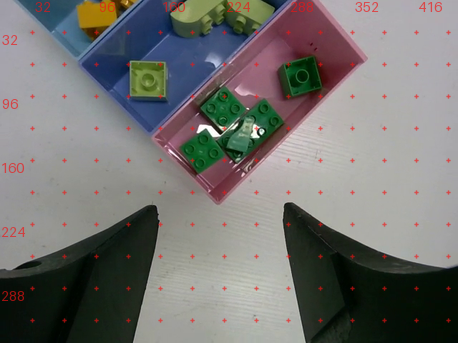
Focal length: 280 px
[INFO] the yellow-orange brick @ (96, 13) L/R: left
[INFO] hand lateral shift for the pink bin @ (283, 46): right by 5.9 cm
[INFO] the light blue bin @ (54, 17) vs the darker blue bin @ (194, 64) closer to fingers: the darker blue bin
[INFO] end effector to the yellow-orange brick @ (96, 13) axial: 17.5 cm
